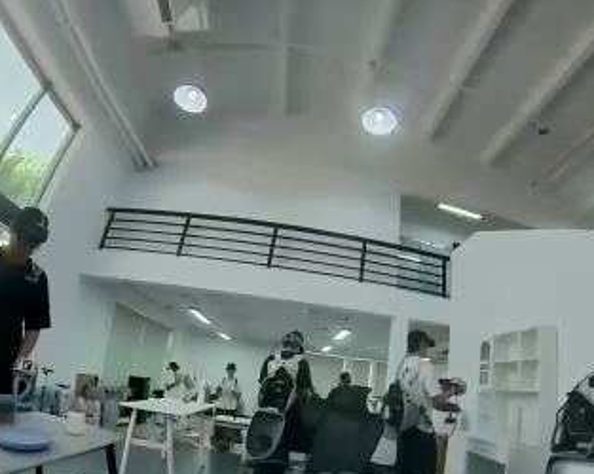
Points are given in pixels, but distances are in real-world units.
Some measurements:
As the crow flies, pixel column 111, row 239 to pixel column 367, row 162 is 4.75 m.
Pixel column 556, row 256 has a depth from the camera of 2.24 m.
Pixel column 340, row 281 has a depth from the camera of 4.28 m.
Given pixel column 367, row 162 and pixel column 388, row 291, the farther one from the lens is pixel column 367, row 162.
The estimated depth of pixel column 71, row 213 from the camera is 4.04 m.
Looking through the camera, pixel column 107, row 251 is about 4.52 m away.
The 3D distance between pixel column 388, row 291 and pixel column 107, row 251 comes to 4.62 m.
